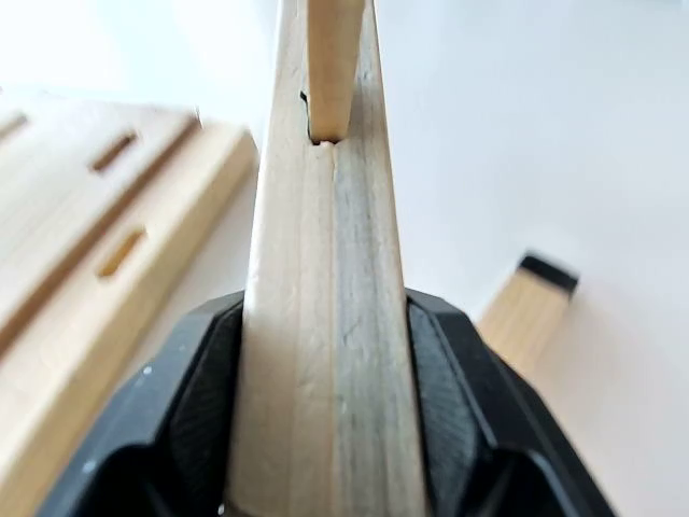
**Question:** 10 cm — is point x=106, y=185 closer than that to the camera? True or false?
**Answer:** False

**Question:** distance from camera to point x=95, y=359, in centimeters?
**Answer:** Around 12.4 cm

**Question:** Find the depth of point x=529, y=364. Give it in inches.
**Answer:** Around 4.9 in

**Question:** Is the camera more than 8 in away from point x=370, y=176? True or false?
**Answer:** False

